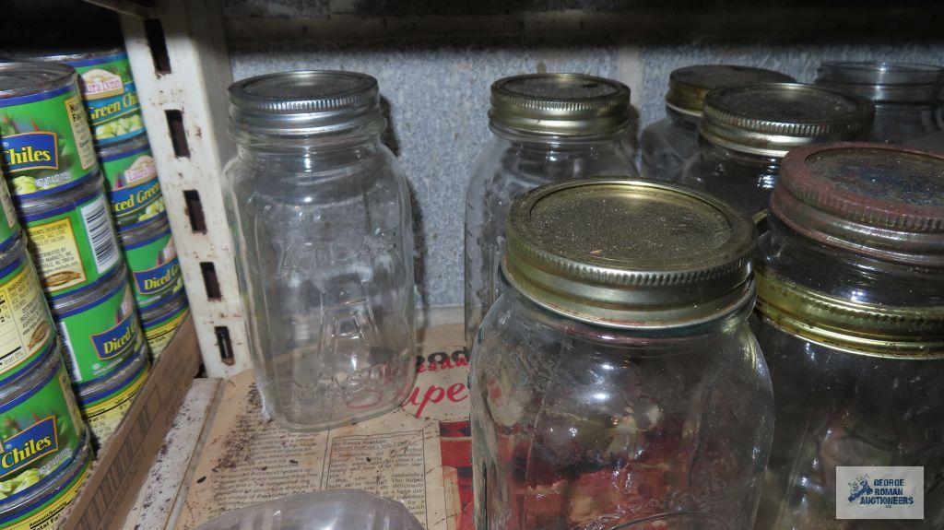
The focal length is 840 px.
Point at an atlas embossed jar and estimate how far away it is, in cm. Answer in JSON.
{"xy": [322, 246], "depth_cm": 43.4}
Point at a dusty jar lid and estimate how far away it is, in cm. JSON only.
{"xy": [631, 253], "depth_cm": 26.9}
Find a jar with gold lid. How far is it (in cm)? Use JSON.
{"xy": [536, 159], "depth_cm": 41.3}
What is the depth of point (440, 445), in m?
0.41
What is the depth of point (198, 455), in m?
0.41
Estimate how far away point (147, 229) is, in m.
0.42
